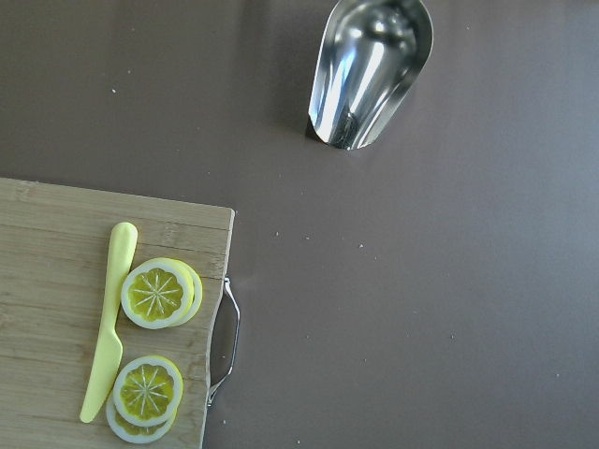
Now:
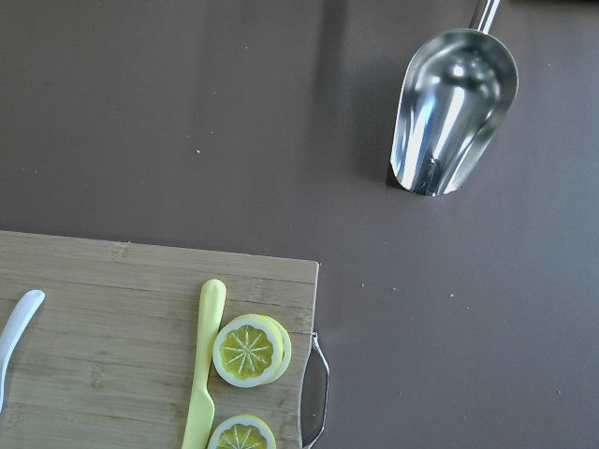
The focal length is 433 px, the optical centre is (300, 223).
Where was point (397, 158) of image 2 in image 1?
[315, 110]
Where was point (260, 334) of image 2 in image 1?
[171, 277]
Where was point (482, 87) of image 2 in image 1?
[402, 44]
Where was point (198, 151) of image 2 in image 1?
[114, 90]
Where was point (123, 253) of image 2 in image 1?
[28, 193]
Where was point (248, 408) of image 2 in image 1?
[157, 349]
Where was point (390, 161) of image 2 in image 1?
[309, 113]
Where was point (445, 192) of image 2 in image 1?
[360, 146]
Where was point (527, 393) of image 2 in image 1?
[423, 337]
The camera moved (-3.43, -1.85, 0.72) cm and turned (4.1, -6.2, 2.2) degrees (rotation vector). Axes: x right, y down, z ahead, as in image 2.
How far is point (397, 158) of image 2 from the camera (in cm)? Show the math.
Same point in image 1: (315, 110)
Lens distortion: small
With the camera's turn undone = (315, 110) rotated by (-4.1, 6.2, -2.2) degrees = (358, 140)
Shift in x = 358 - 397 = -39 px
Pixels from centre = 358 - 300 = 58 px
Depth = (focal length × move right - pixels from centre × move ahead) / shift = (433 × (-3.43) - 58 × 0.72) / (-39) = (-1485.19 - 41.76) / (-39) = -1526.95 / (-39) = 39.2 cm
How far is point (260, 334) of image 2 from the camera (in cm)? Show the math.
Same point in image 1: (171, 277)
Lens distortion: small
With the camera's turn undone = (171, 277) rotated by (-4.1, 6.2, -2.2) degrees = (222, 311)
Shift in x = 222 - 260 = -38 px
Pixels from centre = 222 - 300 = -78 px
Depth = (focal length × move right - pixels from centre × move ahead) / shift = (433 × (-3.43) - (-78) × 0.72) / (-38) = (-1485.19 - (-56.16)) / (-38) = -1429.03 / (-38) = 37.6 cm
